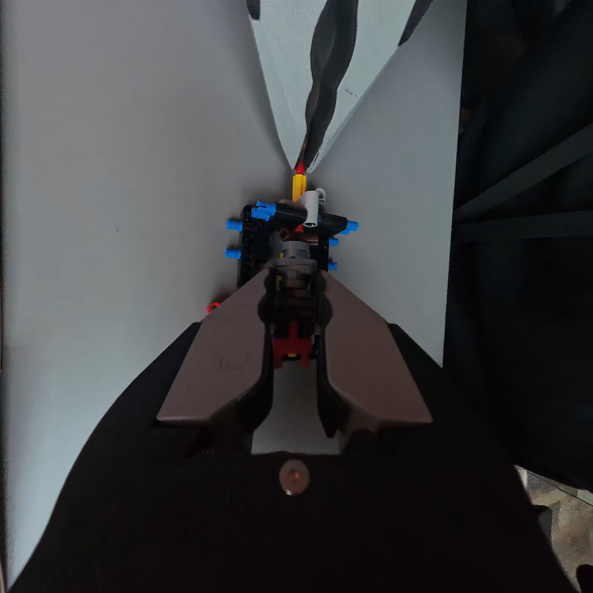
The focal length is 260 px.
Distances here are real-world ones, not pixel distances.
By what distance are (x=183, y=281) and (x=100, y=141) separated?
0.075 metres

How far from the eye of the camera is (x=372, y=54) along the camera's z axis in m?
0.106

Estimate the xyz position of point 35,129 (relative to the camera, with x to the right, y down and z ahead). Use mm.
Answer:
(-115, -73, 115)

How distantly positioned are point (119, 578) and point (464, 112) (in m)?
0.398

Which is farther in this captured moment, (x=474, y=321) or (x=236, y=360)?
(x=474, y=321)

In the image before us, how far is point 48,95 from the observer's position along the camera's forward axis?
11.6 centimetres

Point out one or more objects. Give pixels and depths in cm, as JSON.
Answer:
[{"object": "small lego assembly", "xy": [289, 235], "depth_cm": 13.5}]

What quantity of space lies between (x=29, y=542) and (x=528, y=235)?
0.332m

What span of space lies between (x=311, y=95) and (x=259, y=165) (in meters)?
0.059

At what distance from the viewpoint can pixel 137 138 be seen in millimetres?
131

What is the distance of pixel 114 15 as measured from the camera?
126 mm

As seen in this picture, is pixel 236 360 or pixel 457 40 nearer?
pixel 236 360

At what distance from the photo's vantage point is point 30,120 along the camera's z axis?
11.4cm

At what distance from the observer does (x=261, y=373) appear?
0.245 feet

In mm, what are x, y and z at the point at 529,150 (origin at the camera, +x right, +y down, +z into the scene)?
(178, -111, 197)

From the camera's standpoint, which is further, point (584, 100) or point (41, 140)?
point (584, 100)

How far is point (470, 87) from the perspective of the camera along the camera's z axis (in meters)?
0.266

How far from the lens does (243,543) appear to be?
42mm
